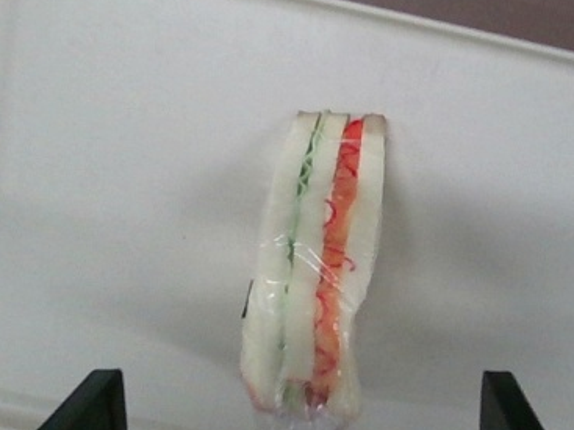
**Which is nearer to us in this shot, pixel (388, 138) or pixel (21, 330)?**
pixel (388, 138)

**Which is nearer to us in this shot, pixel (373, 174) or pixel (394, 396)?**
pixel (373, 174)

**Need depth of pixel (57, 82) from the camera. Use cm. Just the number.**
31.9

**I want to know how far pixel (5, 330) is from the camera. Use cm. Just the number.**
35.4

